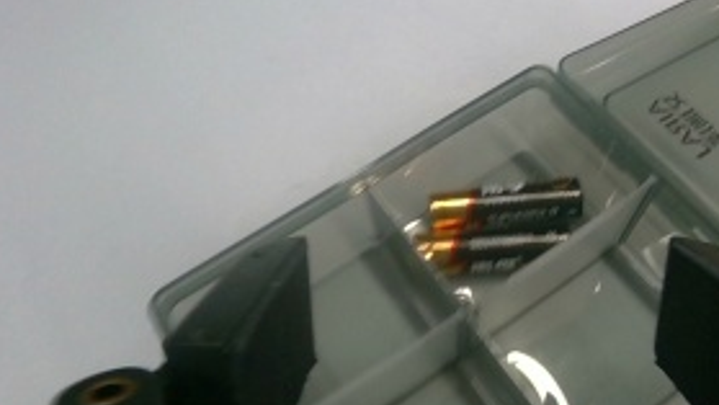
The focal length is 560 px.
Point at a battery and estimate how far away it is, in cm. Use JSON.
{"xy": [529, 207], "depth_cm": 18.1}
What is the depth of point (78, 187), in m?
0.204
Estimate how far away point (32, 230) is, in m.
0.197
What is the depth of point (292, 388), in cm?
8.9
